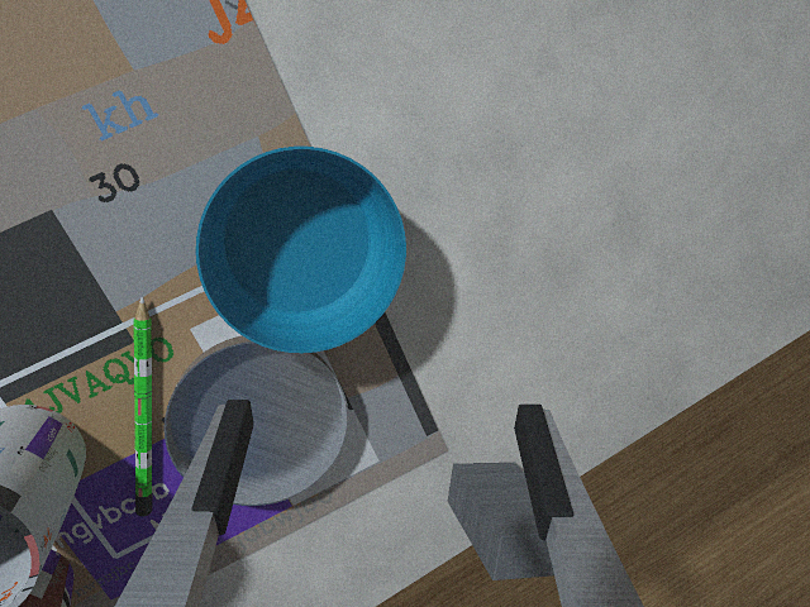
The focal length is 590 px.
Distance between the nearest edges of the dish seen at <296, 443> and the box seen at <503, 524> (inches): 3.4 inches
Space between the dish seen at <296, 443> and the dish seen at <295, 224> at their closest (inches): 0.3 inches
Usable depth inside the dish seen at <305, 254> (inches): 1.5 inches
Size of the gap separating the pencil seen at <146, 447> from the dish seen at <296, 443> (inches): 0.4 inches
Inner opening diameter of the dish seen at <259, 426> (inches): 4.2 inches
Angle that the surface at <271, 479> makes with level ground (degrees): 0°
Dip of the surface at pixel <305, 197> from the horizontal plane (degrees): 0°
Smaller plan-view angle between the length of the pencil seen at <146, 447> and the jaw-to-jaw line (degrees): 85°
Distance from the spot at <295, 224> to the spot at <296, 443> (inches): 5.6 inches
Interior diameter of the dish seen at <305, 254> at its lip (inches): 4.2 inches
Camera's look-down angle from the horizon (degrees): 69°
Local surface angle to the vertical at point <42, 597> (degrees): 9°
